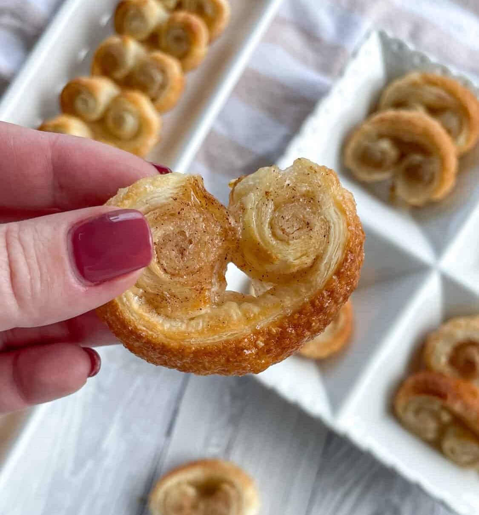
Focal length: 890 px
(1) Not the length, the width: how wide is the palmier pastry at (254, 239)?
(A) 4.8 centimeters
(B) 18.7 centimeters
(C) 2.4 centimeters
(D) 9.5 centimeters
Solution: A
